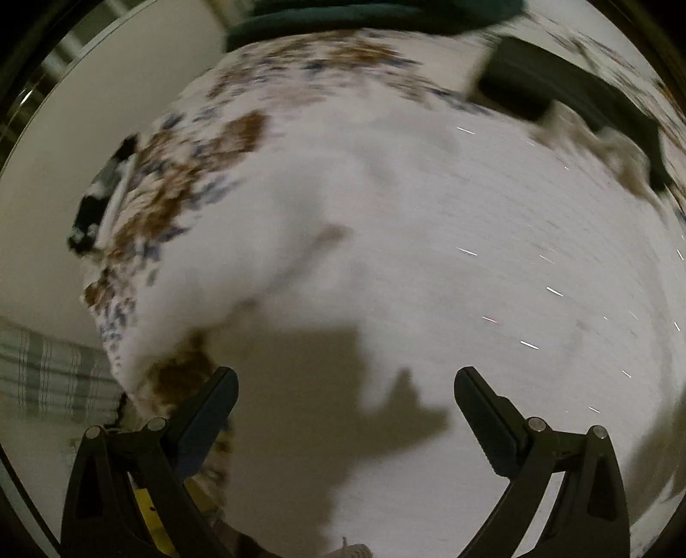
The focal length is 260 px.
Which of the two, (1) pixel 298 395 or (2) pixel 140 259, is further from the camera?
(2) pixel 140 259

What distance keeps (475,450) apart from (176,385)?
28.7 centimetres

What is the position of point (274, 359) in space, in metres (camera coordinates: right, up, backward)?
(-0.056, -0.056, -0.203)

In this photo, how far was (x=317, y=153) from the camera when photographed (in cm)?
25.9

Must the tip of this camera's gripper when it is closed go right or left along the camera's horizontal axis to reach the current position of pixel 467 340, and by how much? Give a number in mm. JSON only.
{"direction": "right", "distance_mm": 83}

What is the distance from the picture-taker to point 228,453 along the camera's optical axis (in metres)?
0.191

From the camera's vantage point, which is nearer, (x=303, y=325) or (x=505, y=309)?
(x=505, y=309)

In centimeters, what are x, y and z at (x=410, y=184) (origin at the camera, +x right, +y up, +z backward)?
(5.7, 9.2, -21.1)

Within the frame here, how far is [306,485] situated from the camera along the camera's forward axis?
0.166 metres

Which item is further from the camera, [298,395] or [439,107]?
[439,107]

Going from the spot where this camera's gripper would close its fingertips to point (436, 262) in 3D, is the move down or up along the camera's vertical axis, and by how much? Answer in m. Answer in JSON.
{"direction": "up", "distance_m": 0.056}

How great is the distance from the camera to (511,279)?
16.2 centimetres

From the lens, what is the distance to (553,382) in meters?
0.131

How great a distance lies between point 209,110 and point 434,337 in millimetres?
588

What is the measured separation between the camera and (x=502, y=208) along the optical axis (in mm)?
180

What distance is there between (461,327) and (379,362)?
6.2 cm

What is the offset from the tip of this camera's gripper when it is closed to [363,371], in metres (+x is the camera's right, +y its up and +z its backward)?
(0.014, -0.021, -0.049)

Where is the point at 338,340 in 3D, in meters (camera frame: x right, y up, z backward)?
(-0.004, -0.036, -0.191)

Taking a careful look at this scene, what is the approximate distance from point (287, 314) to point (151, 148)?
2.011 ft

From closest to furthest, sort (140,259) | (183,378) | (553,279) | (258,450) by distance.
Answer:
1. (553,279)
2. (258,450)
3. (183,378)
4. (140,259)

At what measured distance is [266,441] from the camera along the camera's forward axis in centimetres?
18.6

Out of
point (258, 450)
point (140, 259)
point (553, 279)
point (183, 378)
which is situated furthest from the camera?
point (140, 259)

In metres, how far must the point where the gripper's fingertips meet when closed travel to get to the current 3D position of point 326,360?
0.062

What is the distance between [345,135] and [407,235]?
0.153m

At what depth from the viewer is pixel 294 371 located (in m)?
0.195

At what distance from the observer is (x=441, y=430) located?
151 millimetres
